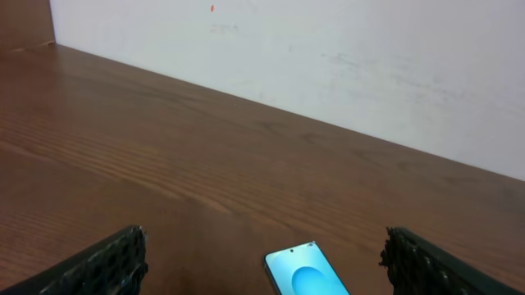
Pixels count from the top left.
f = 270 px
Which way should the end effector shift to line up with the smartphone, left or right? The side of the gripper that the smartphone is on is the right.
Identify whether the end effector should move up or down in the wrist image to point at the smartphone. In image space, the end effector points at the smartphone after moving down.
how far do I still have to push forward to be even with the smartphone Along the tool axis, the smartphone sits beyond the tool tip by 11.3 cm.
